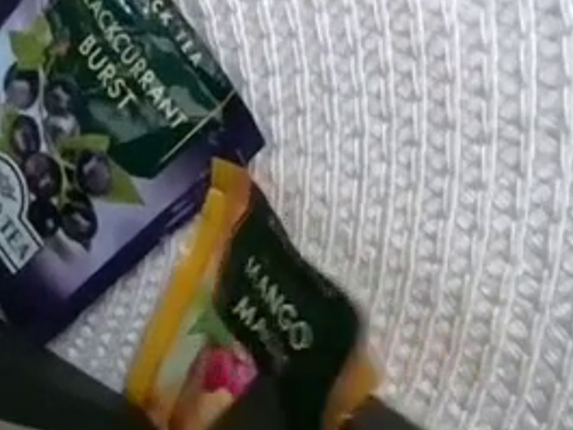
Question: Compute the depth of the dark blackcurrant sachet at column 70, row 98 in camera coordinates.
Answer: 0.145 m

Question: From the camera, how far is the spot at column 435, row 11?
Answer: 0.113 m

Question: What's the depth to the spot at column 401, row 269?
Answer: 0.115 m

Question: depth from camera for the spot at column 3, row 230
Answer: 0.153 m

Question: I'd like to know which is nearer the camera: the spot at column 145, row 256 or the spot at column 416, row 394.
Answer: the spot at column 416, row 394

Question: Distance from camera: which is greater, the spot at column 388, row 89 or the spot at column 42, row 48?
Answer: the spot at column 42, row 48

